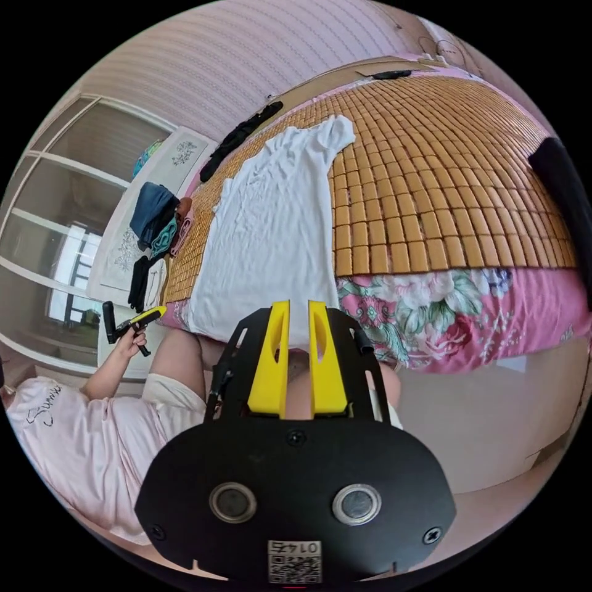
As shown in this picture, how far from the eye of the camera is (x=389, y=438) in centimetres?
4.1

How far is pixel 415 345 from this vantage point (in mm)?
163

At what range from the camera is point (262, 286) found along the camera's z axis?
29.2 cm

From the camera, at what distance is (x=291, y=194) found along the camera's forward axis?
0.993 ft

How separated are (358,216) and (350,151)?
0.17m

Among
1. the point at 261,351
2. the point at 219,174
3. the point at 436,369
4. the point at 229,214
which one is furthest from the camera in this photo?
the point at 219,174

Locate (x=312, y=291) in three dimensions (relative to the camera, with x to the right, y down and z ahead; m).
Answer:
(0.024, -0.015, 0.234)

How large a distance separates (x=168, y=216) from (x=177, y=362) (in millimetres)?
654

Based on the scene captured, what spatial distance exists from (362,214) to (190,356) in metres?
0.55

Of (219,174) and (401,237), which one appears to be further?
(219,174)

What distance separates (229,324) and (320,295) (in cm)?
21.2

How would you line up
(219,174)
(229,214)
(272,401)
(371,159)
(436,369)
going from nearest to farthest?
(272,401) → (436,369) → (371,159) → (229,214) → (219,174)

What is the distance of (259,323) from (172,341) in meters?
0.53

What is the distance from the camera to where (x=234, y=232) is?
1.271 ft

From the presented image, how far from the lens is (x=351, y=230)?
0.704 ft

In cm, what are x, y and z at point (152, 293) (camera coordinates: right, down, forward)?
(-67.6, -4.3, 65.7)

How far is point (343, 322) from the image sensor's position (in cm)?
9.6

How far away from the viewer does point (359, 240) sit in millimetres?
205

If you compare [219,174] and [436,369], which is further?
[219,174]

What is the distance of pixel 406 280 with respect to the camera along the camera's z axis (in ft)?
0.55

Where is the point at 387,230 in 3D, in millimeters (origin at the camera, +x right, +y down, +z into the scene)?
(115, -89, 186)

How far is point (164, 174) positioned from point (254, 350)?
5.796ft

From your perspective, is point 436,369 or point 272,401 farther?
point 436,369
